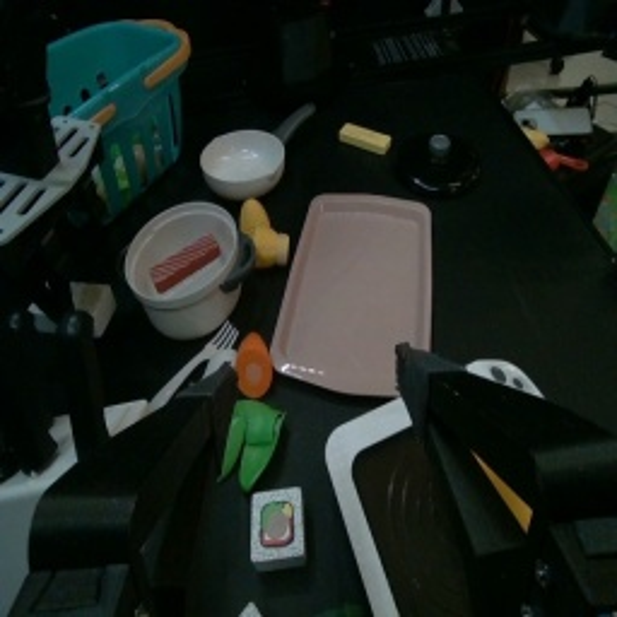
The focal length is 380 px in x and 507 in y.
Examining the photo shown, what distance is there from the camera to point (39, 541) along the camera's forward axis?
2.66 inches

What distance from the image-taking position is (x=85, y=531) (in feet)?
0.224

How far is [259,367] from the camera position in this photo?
1.129ft

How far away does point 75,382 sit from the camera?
17.0 centimetres

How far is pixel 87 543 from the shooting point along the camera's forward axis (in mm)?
68
